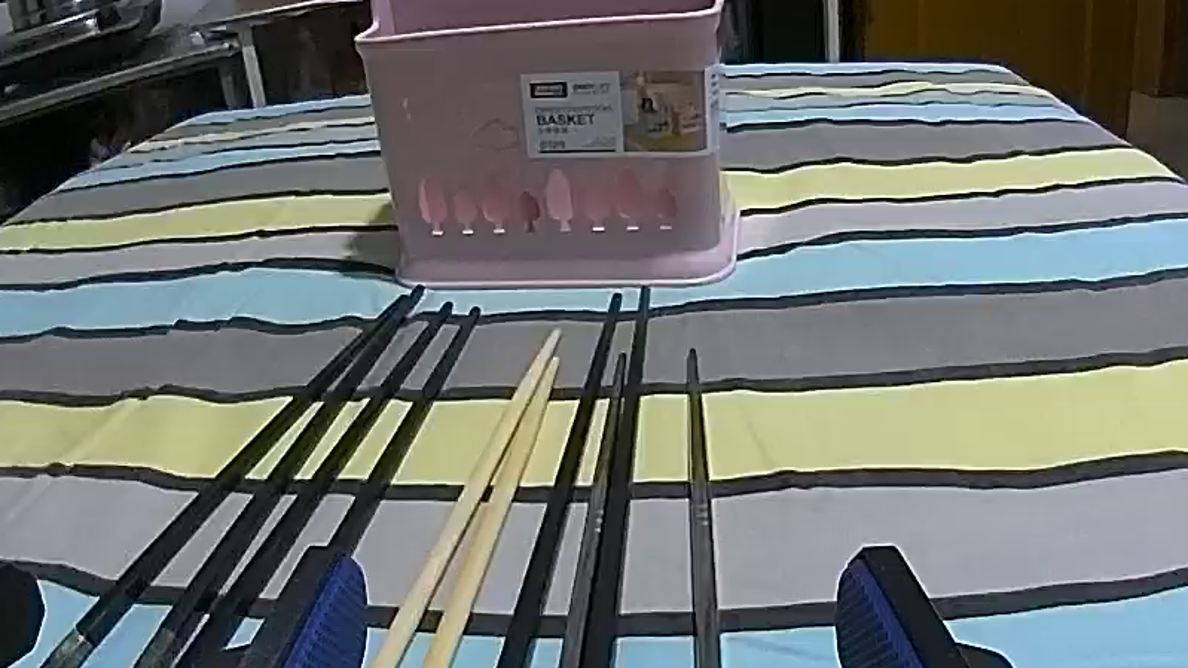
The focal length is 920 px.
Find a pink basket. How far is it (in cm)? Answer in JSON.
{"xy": [546, 78], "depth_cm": 33.7}
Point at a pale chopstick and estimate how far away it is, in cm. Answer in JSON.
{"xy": [415, 601], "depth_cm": 22.7}
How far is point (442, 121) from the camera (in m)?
0.355
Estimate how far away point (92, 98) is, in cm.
122.4
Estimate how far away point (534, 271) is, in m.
0.378
